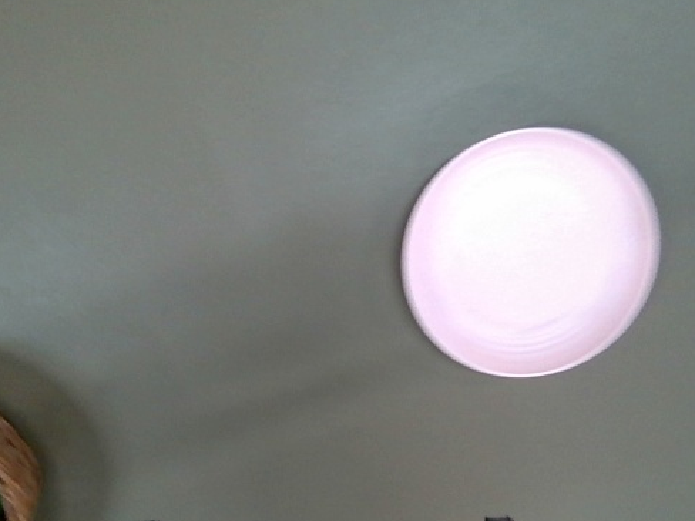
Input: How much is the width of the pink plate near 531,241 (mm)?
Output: about 201 millimeters
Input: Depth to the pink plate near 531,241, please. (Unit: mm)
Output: about 446 millimeters
